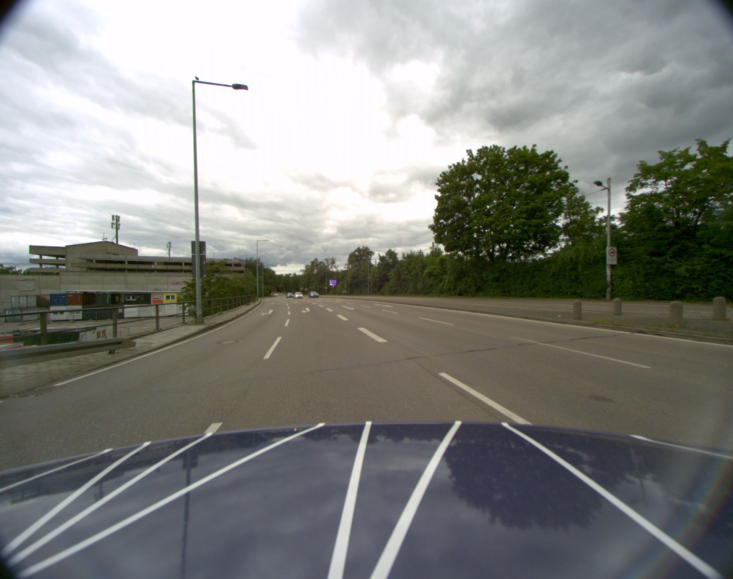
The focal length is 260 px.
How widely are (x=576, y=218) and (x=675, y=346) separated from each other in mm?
21219

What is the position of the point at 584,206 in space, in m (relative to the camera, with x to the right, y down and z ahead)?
(18.46, -7.02, 22.21)

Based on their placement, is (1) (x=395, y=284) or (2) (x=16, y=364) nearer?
(2) (x=16, y=364)

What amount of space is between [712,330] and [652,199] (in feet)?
46.1

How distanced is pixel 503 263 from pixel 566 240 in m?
5.43

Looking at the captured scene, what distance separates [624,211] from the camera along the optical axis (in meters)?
18.6

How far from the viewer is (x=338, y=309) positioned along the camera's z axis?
69.8 ft

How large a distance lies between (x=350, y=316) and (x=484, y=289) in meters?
26.5

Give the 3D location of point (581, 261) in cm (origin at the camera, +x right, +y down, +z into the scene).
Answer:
(1623, -214, 1977)

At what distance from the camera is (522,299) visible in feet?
77.2

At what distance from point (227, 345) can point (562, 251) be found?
2376 centimetres

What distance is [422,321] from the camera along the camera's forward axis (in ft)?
40.9

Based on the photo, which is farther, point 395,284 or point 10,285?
point 10,285

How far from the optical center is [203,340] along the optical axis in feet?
32.1

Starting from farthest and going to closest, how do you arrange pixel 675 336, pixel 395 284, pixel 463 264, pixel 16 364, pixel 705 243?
pixel 395 284 > pixel 463 264 > pixel 705 243 > pixel 675 336 > pixel 16 364

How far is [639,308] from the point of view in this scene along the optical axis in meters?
14.6

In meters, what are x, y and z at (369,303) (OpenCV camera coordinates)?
(0.39, 1.47, 27.88)

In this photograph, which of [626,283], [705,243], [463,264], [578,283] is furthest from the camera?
[463,264]

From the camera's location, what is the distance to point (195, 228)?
1207 centimetres

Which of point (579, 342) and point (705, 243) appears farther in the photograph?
point (705, 243)

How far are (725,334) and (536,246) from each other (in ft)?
72.2

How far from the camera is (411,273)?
4438cm

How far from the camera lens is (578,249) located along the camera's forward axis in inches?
795
